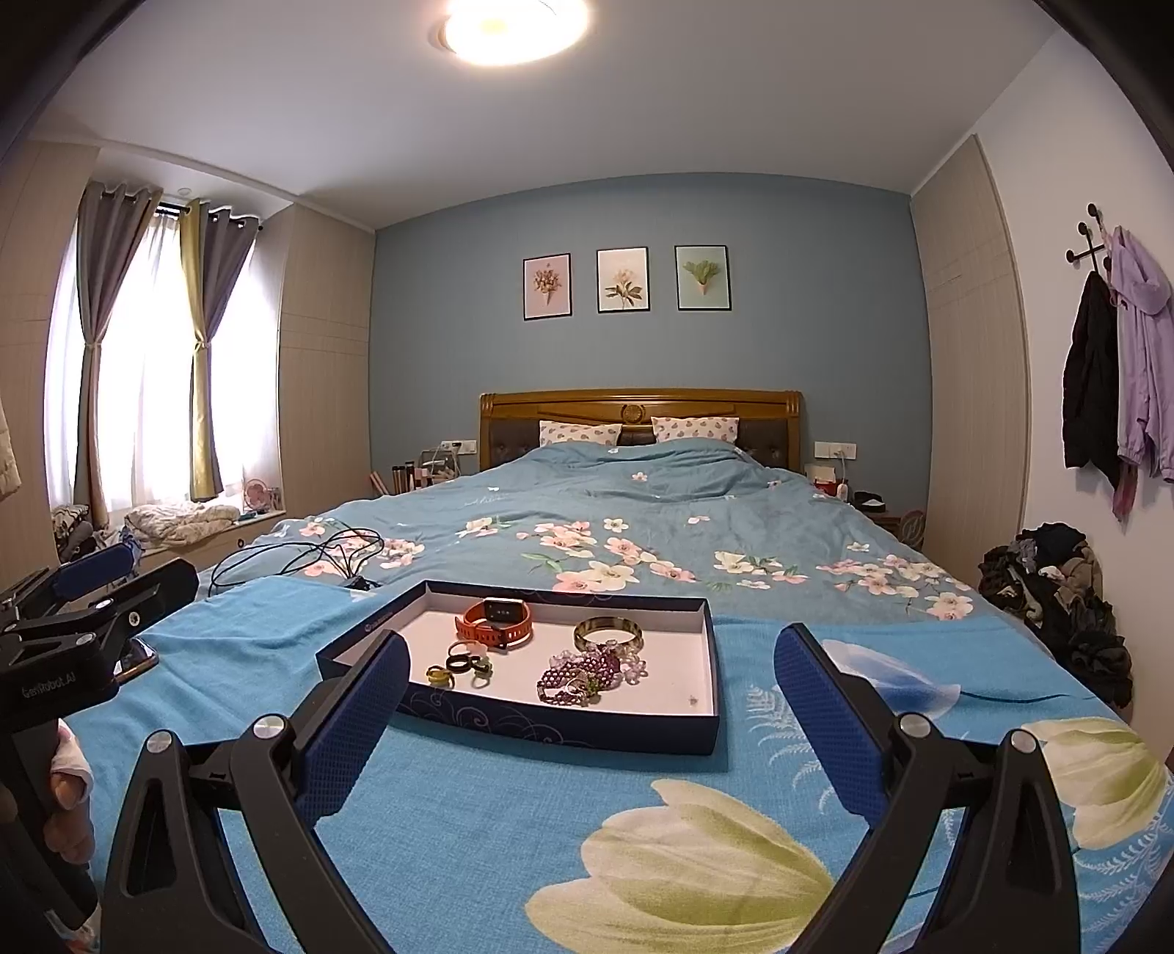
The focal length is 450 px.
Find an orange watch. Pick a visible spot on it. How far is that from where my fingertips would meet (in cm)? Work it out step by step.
Where the fingertips would meet: pixel (593, 632), depth ≈ 12.9 cm
Orange watch: pixel (503, 634), depth ≈ 37.8 cm
Ahead = object depth - fingertip depth = 37.8 - 12.9 = 24.9 cm
Right of the fingertips ≈ -7.6 cm
Down from the fingertips ≈ 7.3 cm
Straight-line distance = sqrt(ahead^2 + right^2 + down^2) = sqrt(24.9^2 + (-7.6)^2 + 7.3^2) = 27.0 cm
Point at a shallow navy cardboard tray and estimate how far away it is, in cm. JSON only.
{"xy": [593, 726], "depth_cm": 24.9}
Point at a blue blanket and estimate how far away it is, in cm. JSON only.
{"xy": [467, 839], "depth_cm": 17.7}
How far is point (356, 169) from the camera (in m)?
1.708
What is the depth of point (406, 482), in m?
2.521
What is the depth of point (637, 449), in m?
2.130
